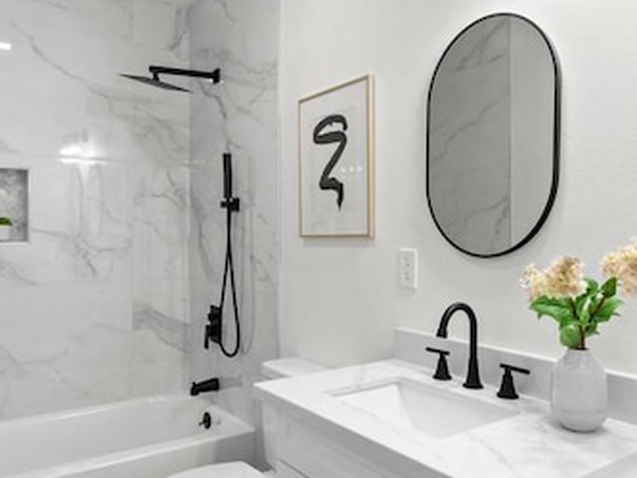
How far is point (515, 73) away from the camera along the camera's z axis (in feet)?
4.72

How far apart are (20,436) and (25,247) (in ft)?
2.97

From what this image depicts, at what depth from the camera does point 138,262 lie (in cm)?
298

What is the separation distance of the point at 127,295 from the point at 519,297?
219cm

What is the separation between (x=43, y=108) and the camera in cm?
271

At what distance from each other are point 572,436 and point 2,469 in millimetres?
2513

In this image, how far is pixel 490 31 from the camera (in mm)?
1504

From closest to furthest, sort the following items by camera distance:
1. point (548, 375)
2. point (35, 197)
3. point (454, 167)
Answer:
point (548, 375)
point (454, 167)
point (35, 197)

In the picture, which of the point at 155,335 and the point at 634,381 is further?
the point at 155,335

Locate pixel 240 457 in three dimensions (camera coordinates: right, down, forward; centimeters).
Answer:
(-36, 99, 241)

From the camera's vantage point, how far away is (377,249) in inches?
73.0

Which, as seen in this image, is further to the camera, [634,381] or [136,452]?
[136,452]

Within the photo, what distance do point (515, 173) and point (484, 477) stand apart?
32.9 inches

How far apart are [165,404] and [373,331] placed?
157cm

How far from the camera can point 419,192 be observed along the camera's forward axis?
1704mm

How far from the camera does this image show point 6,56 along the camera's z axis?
2624mm

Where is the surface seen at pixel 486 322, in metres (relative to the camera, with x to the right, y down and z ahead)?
(0.47, 0.23, 1.49)

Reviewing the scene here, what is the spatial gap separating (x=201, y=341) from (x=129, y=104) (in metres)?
1.35

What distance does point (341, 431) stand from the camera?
3.61 feet

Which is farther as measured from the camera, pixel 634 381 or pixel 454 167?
pixel 454 167

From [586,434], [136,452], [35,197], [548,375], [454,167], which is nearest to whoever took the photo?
[586,434]

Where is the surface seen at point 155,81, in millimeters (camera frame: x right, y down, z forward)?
(-836, -807, 2813)

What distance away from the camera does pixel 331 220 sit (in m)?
2.02
